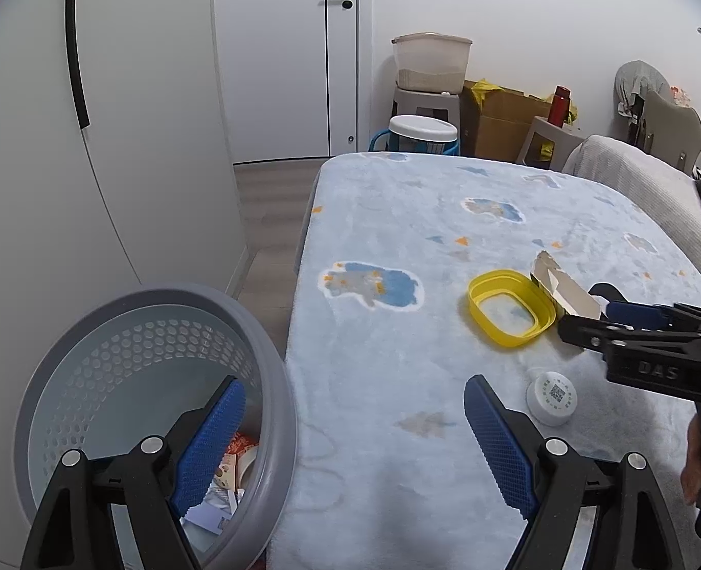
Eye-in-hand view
### Give me the range from the camera to the basket near (x=159, y=313). (in inches)
The depth of the basket near (x=159, y=313) is 10.2 in.

### Does the scraps near (x=230, y=472) or the torn carton near (x=565, y=290) sit farther from the camera?
Comparing the scraps near (x=230, y=472) with the torn carton near (x=565, y=290), the object at greater depth is the scraps.

### Give me the range from the camera to point (x=494, y=521). (in inches)
In camera coordinates, point (x=494, y=521) has a depth of 4.9 in.

